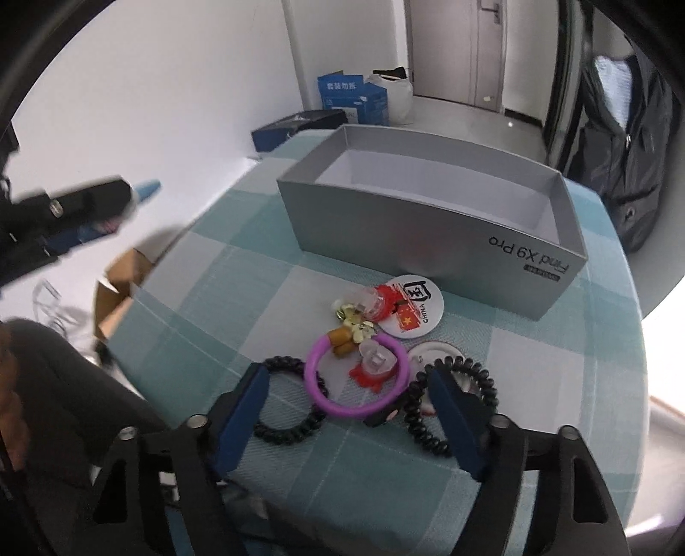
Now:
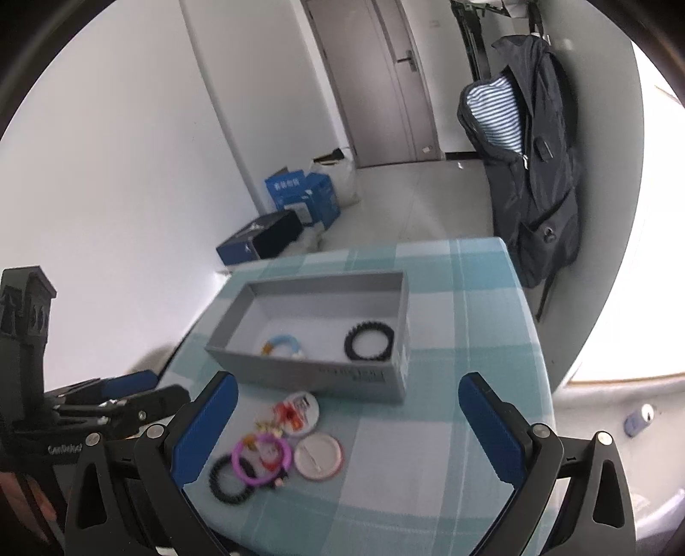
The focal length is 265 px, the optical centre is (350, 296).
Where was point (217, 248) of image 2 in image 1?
[253, 132]
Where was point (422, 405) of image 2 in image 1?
[556, 328]
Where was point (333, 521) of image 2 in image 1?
[451, 476]
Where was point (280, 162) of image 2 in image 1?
[336, 65]
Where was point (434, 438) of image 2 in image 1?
[569, 371]
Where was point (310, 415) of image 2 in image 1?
[430, 310]
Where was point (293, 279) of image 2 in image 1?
[418, 134]
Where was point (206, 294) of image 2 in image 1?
[229, 177]
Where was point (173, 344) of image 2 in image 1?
[181, 227]
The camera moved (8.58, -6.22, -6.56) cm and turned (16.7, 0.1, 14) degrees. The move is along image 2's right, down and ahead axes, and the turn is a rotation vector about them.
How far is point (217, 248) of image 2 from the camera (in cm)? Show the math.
Same point in image 1: (253, 132)
Lens distortion: too large to triangulate
Depth ≈ 110.1 cm
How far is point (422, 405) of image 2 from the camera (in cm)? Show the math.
Same point in image 1: (556, 328)
Lens distortion: too large to triangulate
Depth ≈ 19.5 cm
